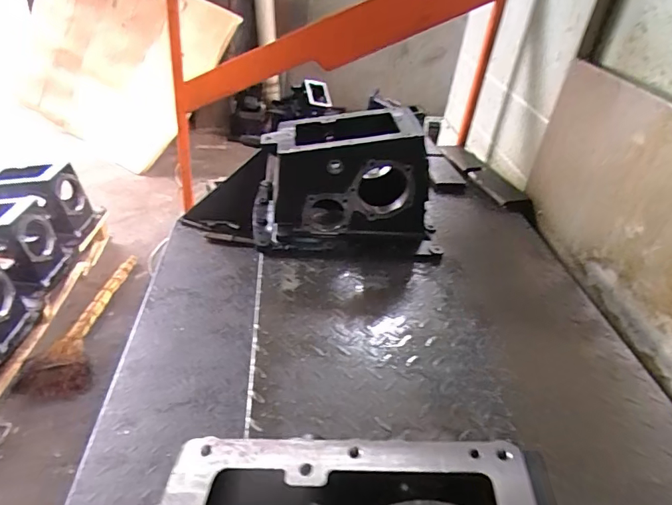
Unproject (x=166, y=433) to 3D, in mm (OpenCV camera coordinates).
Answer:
(-321, 343, 894)

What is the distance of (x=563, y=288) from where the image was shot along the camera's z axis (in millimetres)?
933

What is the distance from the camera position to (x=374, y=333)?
0.756 m

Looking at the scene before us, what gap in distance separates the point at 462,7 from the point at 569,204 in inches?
22.55

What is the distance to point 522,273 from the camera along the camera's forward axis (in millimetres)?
930

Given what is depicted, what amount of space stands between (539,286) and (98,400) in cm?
117.0

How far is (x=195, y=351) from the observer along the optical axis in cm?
105.5

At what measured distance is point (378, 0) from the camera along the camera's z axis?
120.9 cm

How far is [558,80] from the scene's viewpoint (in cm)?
106.2

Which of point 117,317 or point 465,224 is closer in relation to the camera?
point 465,224

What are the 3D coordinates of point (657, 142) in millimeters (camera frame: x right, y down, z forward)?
(531, -182, 780)

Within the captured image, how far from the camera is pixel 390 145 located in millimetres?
853

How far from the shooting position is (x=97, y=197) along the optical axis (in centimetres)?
206.7

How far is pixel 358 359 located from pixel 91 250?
1.378 metres

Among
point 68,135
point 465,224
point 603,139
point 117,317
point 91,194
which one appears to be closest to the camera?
point 603,139

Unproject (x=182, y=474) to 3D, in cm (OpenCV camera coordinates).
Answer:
(-11.6, 16.8, 35.7)

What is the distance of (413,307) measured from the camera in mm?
813

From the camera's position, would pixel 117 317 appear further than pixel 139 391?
Yes

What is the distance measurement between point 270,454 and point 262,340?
0.361 meters

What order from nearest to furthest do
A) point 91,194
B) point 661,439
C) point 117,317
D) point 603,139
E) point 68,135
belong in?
point 661,439 < point 603,139 < point 117,317 < point 91,194 < point 68,135

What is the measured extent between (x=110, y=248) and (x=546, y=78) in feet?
5.180

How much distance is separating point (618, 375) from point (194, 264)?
1003 mm

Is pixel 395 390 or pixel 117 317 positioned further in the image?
pixel 117 317
